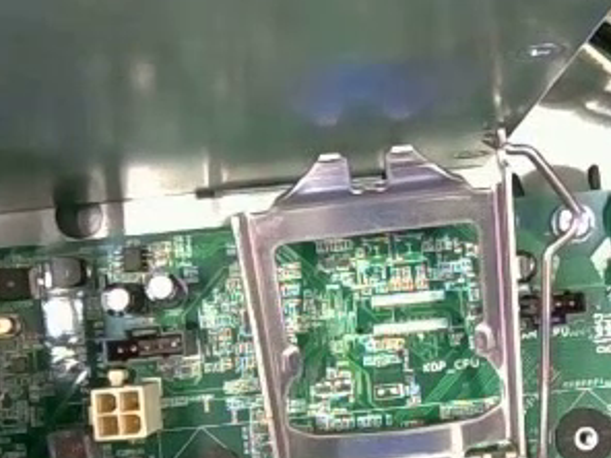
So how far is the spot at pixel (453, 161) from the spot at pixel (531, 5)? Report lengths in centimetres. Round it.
approx 8 centimeters
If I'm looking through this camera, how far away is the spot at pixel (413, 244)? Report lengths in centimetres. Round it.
Around 16 centimeters.
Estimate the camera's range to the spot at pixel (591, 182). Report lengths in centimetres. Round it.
Depth: 17 centimeters.
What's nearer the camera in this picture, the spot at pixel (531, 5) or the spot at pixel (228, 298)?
The spot at pixel (531, 5) is closer.
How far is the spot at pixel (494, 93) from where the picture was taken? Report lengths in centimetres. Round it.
12 centimeters or so.
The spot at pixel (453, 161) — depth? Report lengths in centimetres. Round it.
16 centimeters or so.
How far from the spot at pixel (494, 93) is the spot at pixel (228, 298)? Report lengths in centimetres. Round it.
My estimate is 7 centimeters.
